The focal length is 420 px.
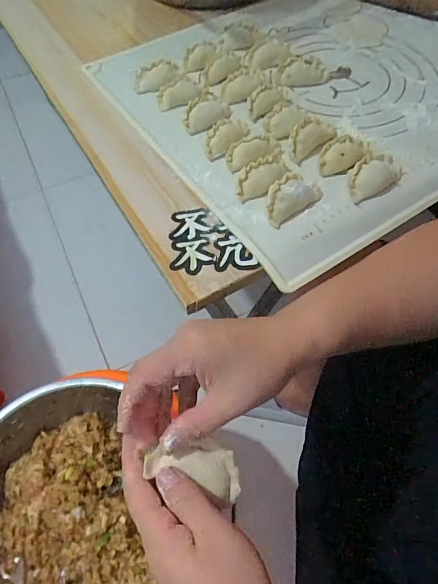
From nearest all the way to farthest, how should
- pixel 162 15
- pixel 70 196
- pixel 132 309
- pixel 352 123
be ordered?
pixel 352 123 < pixel 162 15 < pixel 132 309 < pixel 70 196

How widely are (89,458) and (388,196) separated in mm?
399

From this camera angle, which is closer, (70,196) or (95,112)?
(95,112)

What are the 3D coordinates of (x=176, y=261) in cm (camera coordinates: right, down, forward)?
(-3.6, -2.5, 35.2)

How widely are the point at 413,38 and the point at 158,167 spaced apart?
1.266ft

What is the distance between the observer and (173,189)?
397 millimetres

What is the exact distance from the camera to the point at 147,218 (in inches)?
14.72

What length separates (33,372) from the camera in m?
0.862

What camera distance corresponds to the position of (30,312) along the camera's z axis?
0.943 m

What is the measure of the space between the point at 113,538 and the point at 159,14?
2.278 feet

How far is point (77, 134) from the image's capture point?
455 mm

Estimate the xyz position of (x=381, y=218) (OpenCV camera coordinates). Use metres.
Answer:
(0.146, -0.066, 0.379)

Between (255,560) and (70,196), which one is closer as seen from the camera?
(255,560)

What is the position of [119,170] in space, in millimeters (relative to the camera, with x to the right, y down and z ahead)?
(-96, -118, 409)

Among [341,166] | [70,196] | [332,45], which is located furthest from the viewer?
[70,196]

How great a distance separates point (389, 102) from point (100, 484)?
518 millimetres

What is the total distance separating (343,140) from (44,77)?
34.7 centimetres

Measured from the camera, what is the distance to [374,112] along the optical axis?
452 millimetres

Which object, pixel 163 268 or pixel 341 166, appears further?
pixel 341 166

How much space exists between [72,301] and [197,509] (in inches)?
33.10

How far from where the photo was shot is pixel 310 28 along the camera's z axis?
559mm

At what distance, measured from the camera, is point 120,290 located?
0.864 m

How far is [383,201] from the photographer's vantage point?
38.3 centimetres
